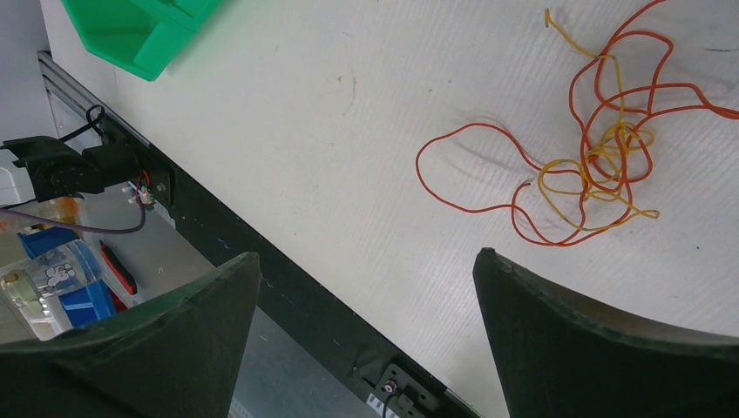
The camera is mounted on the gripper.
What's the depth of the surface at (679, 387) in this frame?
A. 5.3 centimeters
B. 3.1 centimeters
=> A. 5.3 centimeters
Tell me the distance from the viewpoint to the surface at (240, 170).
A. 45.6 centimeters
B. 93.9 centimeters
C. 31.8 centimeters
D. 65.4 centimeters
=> A. 45.6 centimeters
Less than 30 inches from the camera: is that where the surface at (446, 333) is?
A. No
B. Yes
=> B. Yes
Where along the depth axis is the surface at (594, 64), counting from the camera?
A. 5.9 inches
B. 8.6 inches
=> B. 8.6 inches
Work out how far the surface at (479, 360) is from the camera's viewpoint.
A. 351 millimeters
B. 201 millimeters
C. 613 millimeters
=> A. 351 millimeters
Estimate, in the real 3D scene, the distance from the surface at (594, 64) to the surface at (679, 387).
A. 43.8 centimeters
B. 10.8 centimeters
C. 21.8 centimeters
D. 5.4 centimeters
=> C. 21.8 centimeters
